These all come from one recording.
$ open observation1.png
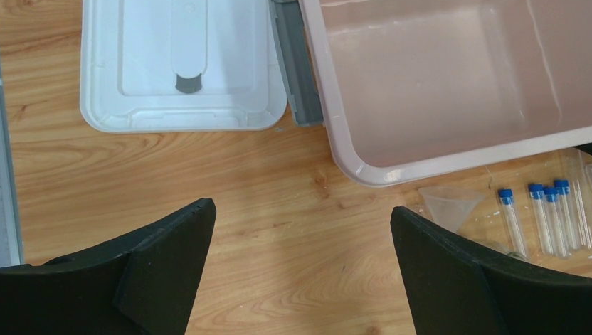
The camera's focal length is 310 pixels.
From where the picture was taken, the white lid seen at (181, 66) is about 35.1 cm away.
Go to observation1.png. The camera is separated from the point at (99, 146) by 34.0 cm.
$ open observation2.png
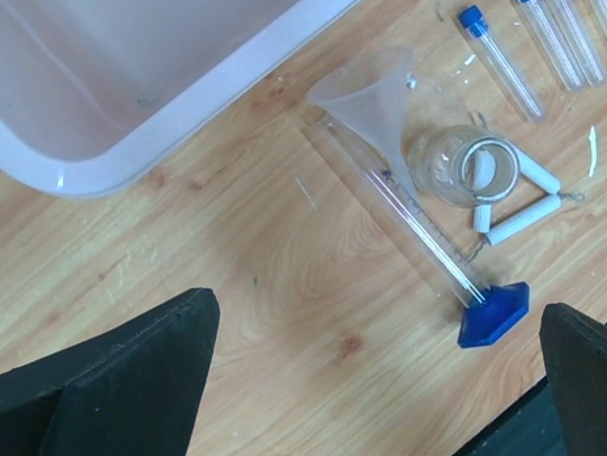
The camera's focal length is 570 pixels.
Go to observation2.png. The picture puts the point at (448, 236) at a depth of 36.2 cm.
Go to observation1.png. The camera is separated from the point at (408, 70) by 36.4 cm.
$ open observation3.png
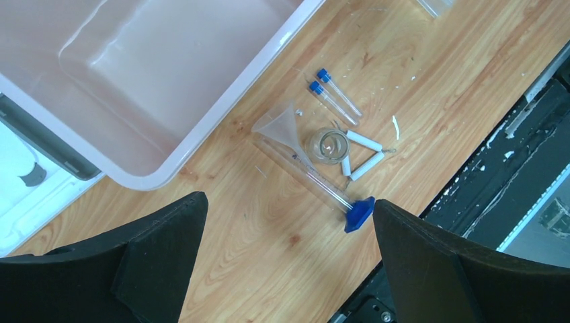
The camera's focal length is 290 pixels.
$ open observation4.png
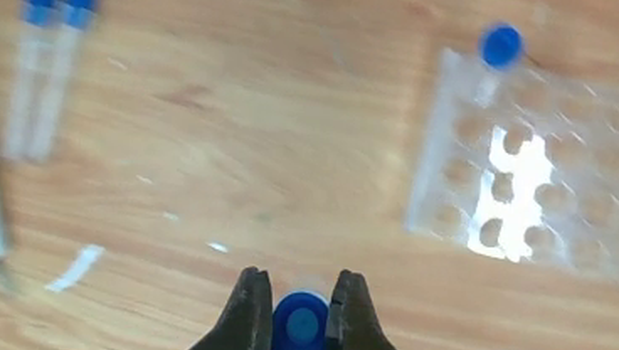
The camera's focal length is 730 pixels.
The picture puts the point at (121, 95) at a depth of 34.1 cm.
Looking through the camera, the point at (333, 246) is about 33.0 cm away.
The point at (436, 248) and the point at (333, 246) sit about 4.6 cm from each other.
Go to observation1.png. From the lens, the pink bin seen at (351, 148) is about 20.4 cm away.
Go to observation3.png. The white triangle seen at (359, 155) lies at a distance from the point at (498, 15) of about 27.9 cm.
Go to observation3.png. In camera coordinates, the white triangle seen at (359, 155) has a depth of 39.8 cm.
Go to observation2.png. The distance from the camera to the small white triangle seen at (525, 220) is 35.8 cm.
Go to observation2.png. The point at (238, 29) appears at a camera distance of 33.0 cm.
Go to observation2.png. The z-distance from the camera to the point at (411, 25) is 33.9 cm.
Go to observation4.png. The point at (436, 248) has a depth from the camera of 32.3 cm.
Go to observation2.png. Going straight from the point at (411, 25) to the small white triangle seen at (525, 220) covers 14.4 cm.
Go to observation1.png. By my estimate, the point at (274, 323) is 32.9 cm from the camera.
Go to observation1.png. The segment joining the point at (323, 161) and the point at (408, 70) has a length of 15.2 cm.
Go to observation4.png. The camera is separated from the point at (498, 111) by 31.4 cm.
